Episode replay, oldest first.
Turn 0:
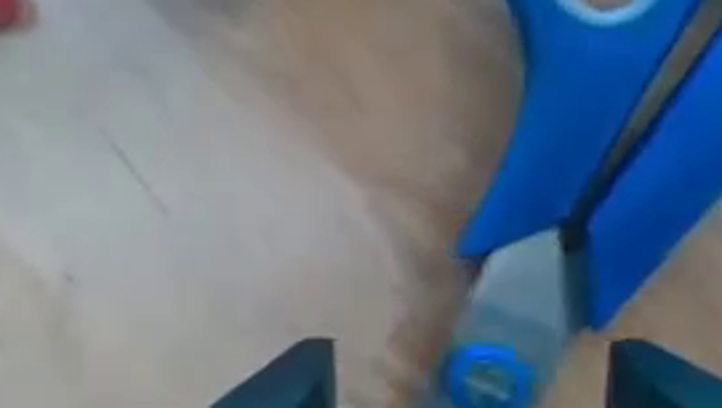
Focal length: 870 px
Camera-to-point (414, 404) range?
5.1 in.
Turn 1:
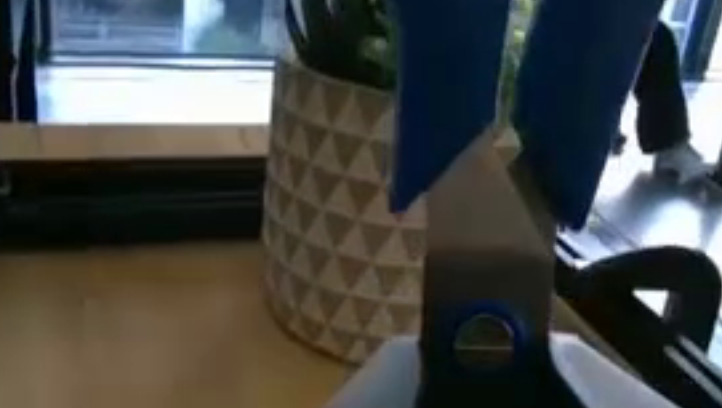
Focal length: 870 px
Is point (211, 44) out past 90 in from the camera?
Yes.
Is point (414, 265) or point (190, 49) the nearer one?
Point (414, 265).
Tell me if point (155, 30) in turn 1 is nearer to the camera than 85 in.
No.
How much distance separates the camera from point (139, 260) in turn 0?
5.4 in.
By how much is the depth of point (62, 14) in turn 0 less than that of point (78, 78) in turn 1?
121.9 in.
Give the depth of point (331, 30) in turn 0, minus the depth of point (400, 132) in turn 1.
1.4 in.
